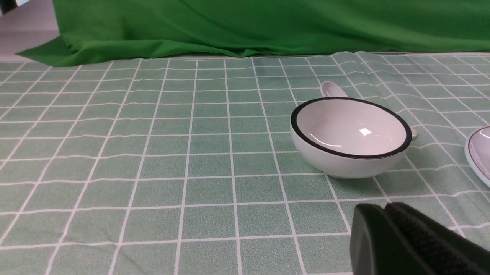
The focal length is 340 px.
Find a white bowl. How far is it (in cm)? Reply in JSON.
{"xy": [350, 138], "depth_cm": 36.7}
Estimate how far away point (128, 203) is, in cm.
31.6
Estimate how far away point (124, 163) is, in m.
0.36
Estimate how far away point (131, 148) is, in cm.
38.6
